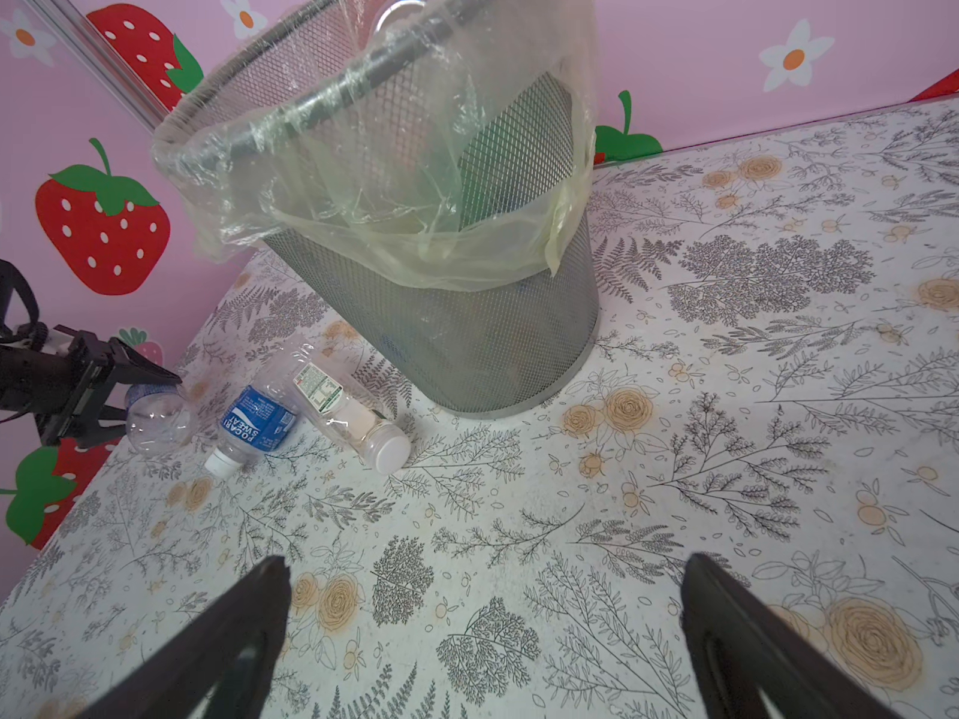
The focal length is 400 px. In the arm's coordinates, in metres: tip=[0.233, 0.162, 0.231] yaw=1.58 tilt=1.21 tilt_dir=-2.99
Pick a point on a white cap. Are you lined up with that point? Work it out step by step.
White cap: at (386, 447)
Going straight down, the gripper lands at: (610, 667)
Error right in the image ≈ -0.160 m
Error up in the image ≈ 0.151 m
Image right, in the arm's axes = (cos(yaw), sin(yaw)) = (cos(1.58), sin(1.58)) = (-0.009, 1.000)
Image up, in the arm's axes = (-sin(yaw), cos(yaw)) = (-1.000, -0.009)
Move = error right * image right + error up * image up = -0.160 * (-0.009, 1.000) + 0.151 * (-1.000, -0.009) = (-0.150, -0.161) m
Target = tip + move = (0.233, 0.162) + (-0.150, -0.161) = (0.083, 0.001) m
Distance to move = sqrt((-0.150)^2 + (-0.161)^2) = 0.220 m
Lined up (within 0.02 m)? 0.220 >= 0.02, so no
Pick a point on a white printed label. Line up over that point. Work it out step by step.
White printed label: at (314, 383)
Going straight down, the gripper lands at: (610, 667)
Error right in the image ≈ -0.245 m
Error up in the image ≈ 0.228 m
Image right, in the arm's axes = (cos(yaw), sin(yaw)) = (cos(1.58), sin(1.58)) = (-0.009, 1.000)
Image up, in the arm's axes = (-sin(yaw), cos(yaw)) = (-1.000, -0.009)
Move = error right * image right + error up * image up = -0.245 * (-0.009, 1.000) + 0.228 * (-1.000, -0.009) = (-0.226, -0.247) m
Target = tip + move = (0.233, 0.162) + (-0.226, -0.247) = (0.007, -0.085) m
Distance to move = sqrt((-0.226)^2 + (-0.247)^2) = 0.335 m
Lined up already (within 0.02 m)? 0.335 >= 0.02, so no
